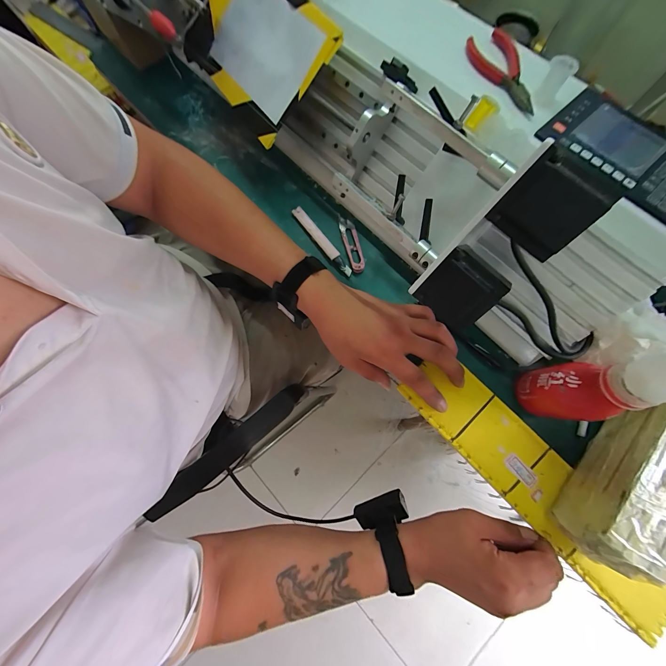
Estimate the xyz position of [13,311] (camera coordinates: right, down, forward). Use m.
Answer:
(-0.189, -0.013, 0.167)

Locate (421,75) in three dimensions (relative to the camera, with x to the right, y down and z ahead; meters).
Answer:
(0.099, -0.289, 0.315)

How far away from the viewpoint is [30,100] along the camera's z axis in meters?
0.21

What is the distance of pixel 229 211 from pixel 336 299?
0.532ft

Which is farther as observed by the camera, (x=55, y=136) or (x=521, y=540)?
(x=521, y=540)

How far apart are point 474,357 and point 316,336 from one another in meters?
0.27

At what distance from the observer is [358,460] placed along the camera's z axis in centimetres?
104.4

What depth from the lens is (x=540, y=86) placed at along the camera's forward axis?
30.5cm

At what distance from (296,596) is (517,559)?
0.24 metres

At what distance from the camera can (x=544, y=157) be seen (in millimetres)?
186

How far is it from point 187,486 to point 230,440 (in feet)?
0.92

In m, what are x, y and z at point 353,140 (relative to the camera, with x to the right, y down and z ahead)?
(0.024, -0.225, 0.329)

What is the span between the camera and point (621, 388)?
9.21 inches

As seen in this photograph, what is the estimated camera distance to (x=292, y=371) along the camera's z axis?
53.2 centimetres

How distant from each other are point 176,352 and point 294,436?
0.87 m

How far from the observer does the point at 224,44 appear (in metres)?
0.40

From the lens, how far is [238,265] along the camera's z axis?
14.01 inches

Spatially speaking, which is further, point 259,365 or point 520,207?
point 259,365

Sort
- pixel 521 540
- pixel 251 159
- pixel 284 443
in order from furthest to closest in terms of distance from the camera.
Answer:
pixel 284 443 → pixel 251 159 → pixel 521 540

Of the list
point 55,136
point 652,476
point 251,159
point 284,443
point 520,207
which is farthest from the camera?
point 284,443

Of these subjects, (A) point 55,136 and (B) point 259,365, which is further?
(B) point 259,365

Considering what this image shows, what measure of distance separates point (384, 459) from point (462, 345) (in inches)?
31.81

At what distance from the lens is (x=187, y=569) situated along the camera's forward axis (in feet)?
0.87
